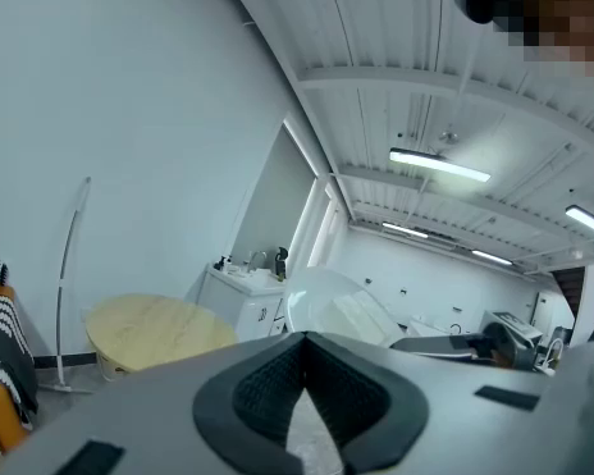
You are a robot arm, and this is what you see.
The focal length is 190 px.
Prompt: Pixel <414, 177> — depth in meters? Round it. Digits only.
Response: 2.7

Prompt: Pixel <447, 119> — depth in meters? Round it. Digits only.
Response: 1.5

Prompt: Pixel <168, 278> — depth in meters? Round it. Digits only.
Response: 1.2

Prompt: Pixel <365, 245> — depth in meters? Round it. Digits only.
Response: 5.1

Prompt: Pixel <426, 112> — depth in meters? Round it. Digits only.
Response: 1.5

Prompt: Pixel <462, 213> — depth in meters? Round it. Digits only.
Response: 3.0

